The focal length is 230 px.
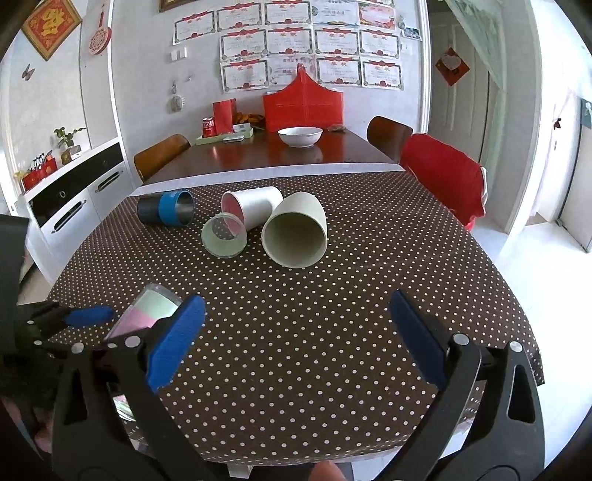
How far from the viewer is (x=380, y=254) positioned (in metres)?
0.322

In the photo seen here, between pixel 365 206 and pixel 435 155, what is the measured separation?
0.429 m

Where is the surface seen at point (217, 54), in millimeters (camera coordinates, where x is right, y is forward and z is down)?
(-489, 1022, -1053)

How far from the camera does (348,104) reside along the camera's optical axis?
1258 mm

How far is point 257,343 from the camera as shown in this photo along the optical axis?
0.217m

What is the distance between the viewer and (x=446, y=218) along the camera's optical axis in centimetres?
38.4

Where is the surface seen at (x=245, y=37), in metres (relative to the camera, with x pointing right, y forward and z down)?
(-0.313, 0.976, -1.141)

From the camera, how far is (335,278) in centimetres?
29.0

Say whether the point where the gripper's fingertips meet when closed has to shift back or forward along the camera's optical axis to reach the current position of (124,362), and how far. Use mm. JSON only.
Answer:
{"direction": "back", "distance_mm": 78}

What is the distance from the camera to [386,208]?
0.423 m

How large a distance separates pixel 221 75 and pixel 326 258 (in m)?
1.349

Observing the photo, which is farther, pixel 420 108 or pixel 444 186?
pixel 420 108

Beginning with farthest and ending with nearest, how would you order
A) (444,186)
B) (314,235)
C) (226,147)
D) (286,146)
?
1. (226,147)
2. (286,146)
3. (444,186)
4. (314,235)

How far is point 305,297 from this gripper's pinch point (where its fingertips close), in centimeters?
14.6

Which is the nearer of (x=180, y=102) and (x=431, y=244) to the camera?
(x=431, y=244)

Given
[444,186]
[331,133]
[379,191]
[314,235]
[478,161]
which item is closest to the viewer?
[314,235]

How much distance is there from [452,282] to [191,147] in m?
1.194

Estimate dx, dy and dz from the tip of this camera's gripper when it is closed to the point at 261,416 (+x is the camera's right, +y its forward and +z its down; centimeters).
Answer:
(-3.3, 1.9, 13.0)

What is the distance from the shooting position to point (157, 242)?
0.368 meters

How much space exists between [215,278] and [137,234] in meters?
0.250

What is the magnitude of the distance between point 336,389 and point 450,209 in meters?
0.575

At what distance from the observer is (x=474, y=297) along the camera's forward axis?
22.9 centimetres

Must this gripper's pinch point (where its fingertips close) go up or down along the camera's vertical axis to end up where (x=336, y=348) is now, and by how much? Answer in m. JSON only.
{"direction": "down", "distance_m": 0.085}

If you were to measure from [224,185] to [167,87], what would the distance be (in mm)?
1166

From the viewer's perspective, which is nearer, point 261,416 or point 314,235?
point 261,416

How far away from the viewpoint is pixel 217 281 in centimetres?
29.3

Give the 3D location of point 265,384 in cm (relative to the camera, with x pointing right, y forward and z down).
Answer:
(-3.0, 17.7, 14.8)
